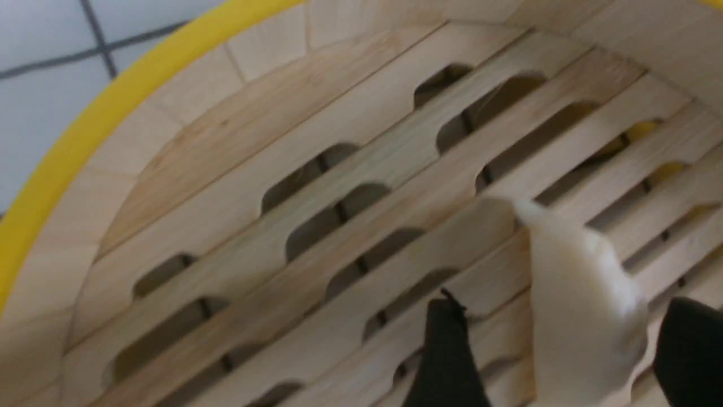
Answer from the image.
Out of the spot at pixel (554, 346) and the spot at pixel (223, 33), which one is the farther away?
spot at pixel (554, 346)
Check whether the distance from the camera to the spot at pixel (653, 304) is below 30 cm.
yep
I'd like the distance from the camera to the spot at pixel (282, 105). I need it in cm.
12.6
